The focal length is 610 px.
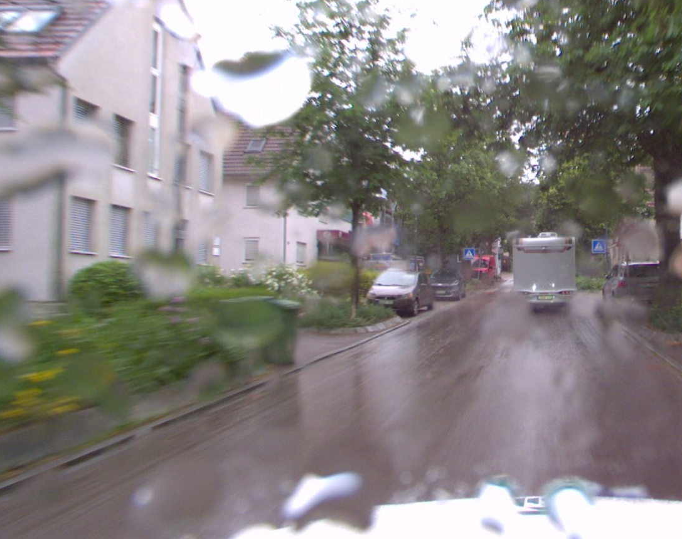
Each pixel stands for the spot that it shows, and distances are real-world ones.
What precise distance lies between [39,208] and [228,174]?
13332 millimetres

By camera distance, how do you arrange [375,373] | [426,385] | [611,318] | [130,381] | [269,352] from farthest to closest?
[611,318]
[269,352]
[375,373]
[426,385]
[130,381]

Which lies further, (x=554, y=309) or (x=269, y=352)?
(x=554, y=309)

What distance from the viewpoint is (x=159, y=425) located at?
293 inches

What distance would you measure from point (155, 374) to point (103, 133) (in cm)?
1481

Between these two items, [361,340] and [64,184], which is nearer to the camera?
[361,340]

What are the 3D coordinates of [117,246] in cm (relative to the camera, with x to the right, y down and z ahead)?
(-643, -72, 2198)

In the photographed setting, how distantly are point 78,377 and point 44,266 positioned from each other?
12.8 meters

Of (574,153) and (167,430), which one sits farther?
(574,153)

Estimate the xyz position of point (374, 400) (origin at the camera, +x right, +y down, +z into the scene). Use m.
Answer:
(0.46, 1.55, 7.53)

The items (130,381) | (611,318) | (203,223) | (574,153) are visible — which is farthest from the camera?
(203,223)

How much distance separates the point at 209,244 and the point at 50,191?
7604 millimetres

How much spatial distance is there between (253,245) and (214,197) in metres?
6.24

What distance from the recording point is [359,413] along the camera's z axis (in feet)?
22.3

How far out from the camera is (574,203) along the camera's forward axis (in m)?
43.0

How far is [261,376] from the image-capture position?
952 centimetres

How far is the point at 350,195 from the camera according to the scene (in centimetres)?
1710

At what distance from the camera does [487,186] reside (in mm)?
33290

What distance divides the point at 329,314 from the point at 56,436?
9.95 m

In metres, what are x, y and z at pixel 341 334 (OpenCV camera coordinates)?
(0.17, 1.53, 15.13)

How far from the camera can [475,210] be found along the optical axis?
105 ft

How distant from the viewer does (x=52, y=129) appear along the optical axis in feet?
63.8

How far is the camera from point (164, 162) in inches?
938
